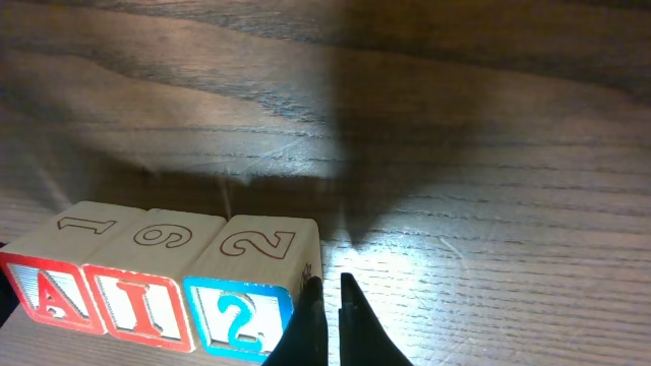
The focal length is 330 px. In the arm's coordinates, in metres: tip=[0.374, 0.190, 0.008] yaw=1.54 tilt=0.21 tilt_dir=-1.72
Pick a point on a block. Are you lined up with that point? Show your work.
Block: at (44, 257)
Spot straight below the gripper: (332, 265)
Offset right in the picture ≈ -0.077 m
Offset up in the picture ≈ 0.013 m
Picture right, in the arm's axes = (cos(yaw), sin(yaw)) = (cos(1.54), sin(1.54)) = (0.031, 1.000)
Picture up, in the arm's axes = (-sin(yaw), cos(yaw)) = (-1.000, 0.031)
Move = offset right × picture right + offset up × picture up = -0.077 × (0.031, 1.000) + 0.013 × (-1.000, 0.031) = (-0.015, -0.077) m
Target = tip + move = (0.374, 0.190) + (-0.015, -0.077) = (0.359, 0.113) m
Distance to move = √((-0.015)² + (-0.077)²) = 0.078 m
Lined up (within 0.02 m)? 0.078 ≥ 0.02, so no
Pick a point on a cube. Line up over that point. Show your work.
Cube: at (134, 268)
Spot straight below the gripper: (332, 265)
Offset right in the picture ≈ -0.048 m
Offset up in the picture ≈ 0.013 m
Picture right, in the arm's axes = (cos(yaw), sin(yaw)) = (cos(1.54), sin(1.54)) = (0.031, 1.000)
Picture up, in the arm's axes = (-sin(yaw), cos(yaw)) = (-1.000, 0.031)
Move = offset right × picture right + offset up × picture up = -0.048 × (0.031, 1.000) + 0.013 × (-1.000, 0.031) = (-0.014, -0.048) m
Target = tip + move = (0.374, 0.190) + (-0.014, -0.048) = (0.360, 0.142) m
Distance to move = √((-0.014)² + (-0.048)²) = 0.050 m
Lined up before the move (within 0.02 m)? 0.050 ≥ 0.02, so no
